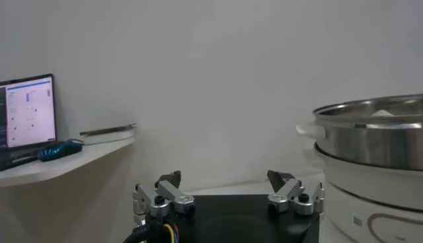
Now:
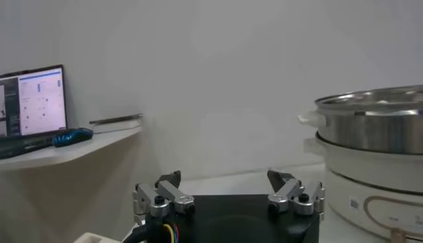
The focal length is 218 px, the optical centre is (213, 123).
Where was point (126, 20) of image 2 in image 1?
[119, 29]
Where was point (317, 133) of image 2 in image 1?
[316, 144]
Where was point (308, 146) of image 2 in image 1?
[306, 158]
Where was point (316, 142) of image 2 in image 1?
[315, 155]
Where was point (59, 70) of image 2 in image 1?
[49, 79]
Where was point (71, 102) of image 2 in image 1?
[61, 112]
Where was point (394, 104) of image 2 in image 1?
[397, 116]
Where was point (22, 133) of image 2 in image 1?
[9, 145]
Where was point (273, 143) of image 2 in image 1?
[270, 153]
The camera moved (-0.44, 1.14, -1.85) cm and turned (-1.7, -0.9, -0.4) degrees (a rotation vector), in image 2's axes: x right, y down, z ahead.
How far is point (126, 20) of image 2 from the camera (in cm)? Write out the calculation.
Match in image 1: (119, 29)
Lens distortion: small
Without the rotation = (119, 29) rotated by (1.7, 0.9, 0.4) degrees = (122, 21)
Shift in x = 122 - 126 = -4 px, too small to triangulate
Depth by eye: about 67.9 cm
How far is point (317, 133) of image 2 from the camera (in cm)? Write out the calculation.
Match in image 1: (316, 144)
Lens distortion: small
Without the rotation = (316, 144) rotated by (1.7, 0.9, 0.4) degrees = (320, 138)
Shift in y = 138 - 133 = 5 px, too small to triangulate
Depth by eye: about 44.1 cm
